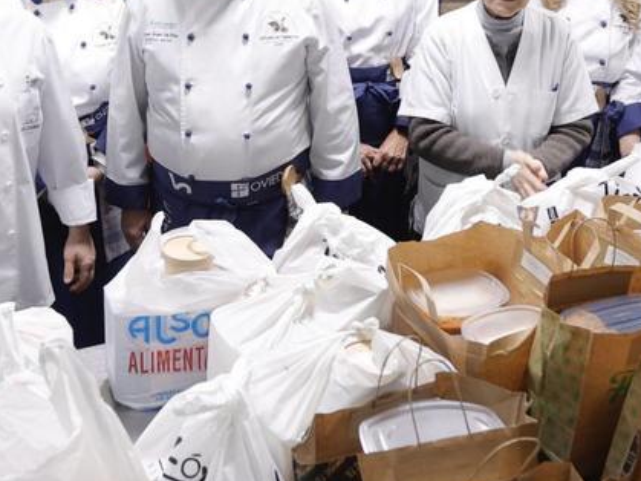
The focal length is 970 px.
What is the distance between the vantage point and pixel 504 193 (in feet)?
6.34

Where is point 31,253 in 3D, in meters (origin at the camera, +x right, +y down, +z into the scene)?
(-0.69, 0.03, 2.26)

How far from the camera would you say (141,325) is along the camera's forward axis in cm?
154

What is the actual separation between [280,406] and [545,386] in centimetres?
37

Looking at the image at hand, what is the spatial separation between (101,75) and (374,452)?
189 cm

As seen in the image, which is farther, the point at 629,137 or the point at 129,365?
the point at 629,137

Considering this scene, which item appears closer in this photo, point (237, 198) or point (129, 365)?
point (129, 365)

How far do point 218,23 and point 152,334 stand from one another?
110 cm

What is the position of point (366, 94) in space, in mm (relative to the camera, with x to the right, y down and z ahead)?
(141, -458, 3059)

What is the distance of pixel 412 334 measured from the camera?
4.91ft

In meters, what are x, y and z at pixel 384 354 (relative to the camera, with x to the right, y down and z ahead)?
(0.09, 0.15, 1.34)

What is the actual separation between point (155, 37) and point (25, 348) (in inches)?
48.8

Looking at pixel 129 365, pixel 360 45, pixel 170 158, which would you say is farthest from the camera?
pixel 360 45

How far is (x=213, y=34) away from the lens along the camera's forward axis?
7.88ft

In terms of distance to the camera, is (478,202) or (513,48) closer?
(478,202)

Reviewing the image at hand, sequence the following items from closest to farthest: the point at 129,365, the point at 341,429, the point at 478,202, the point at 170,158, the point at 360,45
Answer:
the point at 341,429 < the point at 129,365 < the point at 478,202 < the point at 170,158 < the point at 360,45

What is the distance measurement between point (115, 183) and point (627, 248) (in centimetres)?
143

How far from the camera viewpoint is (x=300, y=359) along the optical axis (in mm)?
1356

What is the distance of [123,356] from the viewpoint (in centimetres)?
156

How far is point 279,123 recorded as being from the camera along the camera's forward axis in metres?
2.48

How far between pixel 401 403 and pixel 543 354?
8.4 inches

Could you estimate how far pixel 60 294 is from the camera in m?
2.76

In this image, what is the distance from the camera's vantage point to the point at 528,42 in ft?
8.23
